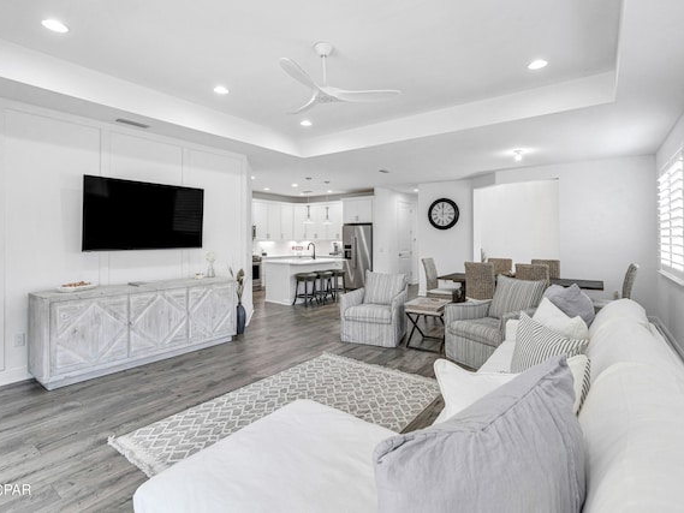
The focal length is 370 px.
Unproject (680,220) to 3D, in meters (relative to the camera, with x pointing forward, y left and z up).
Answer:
(3.83, -3.35, 0.36)

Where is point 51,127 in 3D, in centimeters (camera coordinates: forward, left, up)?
(364, 290, 128)

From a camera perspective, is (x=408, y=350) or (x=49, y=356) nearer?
(x=49, y=356)

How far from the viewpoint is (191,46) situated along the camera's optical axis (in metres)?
3.02

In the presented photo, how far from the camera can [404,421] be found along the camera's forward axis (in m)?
2.76

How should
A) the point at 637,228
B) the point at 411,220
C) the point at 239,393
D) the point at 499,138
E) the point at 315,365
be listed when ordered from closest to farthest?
the point at 239,393 → the point at 315,365 → the point at 499,138 → the point at 637,228 → the point at 411,220

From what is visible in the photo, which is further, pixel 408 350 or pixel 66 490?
pixel 408 350

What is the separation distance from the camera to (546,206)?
770 centimetres

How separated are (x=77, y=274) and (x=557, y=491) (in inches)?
176

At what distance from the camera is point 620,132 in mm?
4479

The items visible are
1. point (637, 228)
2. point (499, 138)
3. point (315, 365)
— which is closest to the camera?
point (315, 365)

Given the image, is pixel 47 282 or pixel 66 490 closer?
pixel 66 490

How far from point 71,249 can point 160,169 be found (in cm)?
138

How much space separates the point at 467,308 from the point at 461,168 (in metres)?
3.45

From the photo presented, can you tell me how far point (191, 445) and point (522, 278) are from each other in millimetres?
4578

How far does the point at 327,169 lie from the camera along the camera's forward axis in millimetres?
6784

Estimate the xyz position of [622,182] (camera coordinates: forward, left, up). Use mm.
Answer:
(5867, -4266, 1137)

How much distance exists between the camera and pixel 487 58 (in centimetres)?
326

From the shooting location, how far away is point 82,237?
3795 millimetres

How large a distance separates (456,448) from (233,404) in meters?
2.67

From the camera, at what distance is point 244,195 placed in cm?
560

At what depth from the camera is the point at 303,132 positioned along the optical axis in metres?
5.37

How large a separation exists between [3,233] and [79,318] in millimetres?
1055
